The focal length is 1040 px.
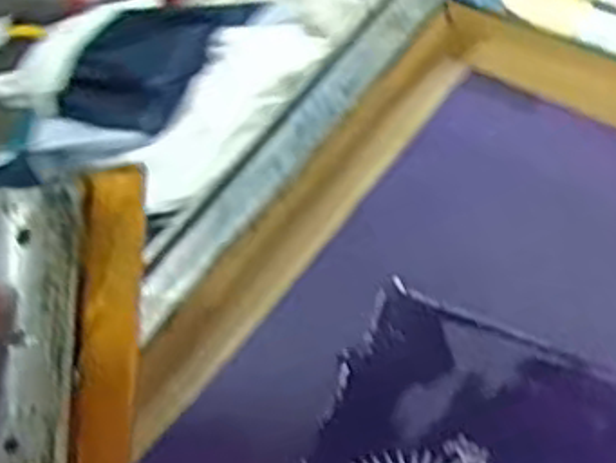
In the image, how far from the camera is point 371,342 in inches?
21.08

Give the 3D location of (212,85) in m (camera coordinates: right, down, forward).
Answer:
(-0.101, -0.154, 1.121)

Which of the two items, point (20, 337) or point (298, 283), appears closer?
point (20, 337)

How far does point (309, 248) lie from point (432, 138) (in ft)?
0.32

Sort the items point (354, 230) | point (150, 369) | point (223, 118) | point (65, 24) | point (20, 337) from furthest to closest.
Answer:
1. point (65, 24)
2. point (223, 118)
3. point (354, 230)
4. point (150, 369)
5. point (20, 337)

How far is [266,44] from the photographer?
113.7cm

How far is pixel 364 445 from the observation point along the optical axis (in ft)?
1.66

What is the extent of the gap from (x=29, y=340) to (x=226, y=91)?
68.6 centimetres

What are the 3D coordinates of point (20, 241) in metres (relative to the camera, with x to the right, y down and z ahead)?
(-0.135, 0.005, 0.496)

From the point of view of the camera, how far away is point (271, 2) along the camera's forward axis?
1.22 m

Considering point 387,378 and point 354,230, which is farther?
point 354,230

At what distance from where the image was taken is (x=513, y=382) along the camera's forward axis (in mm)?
502

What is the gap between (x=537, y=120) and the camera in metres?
0.60

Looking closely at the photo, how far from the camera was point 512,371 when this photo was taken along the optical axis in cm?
50.5

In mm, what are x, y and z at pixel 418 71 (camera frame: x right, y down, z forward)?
(66, -95, 621)

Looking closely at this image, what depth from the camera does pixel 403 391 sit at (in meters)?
0.51

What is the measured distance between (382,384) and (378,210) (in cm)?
11.9

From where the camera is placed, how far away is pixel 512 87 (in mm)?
622

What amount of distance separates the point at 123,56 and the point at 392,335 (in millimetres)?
708

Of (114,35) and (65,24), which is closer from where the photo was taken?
(114,35)

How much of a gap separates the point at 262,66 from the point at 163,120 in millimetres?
123

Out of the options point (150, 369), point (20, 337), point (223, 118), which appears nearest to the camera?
point (20, 337)

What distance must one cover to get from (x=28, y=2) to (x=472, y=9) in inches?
42.98
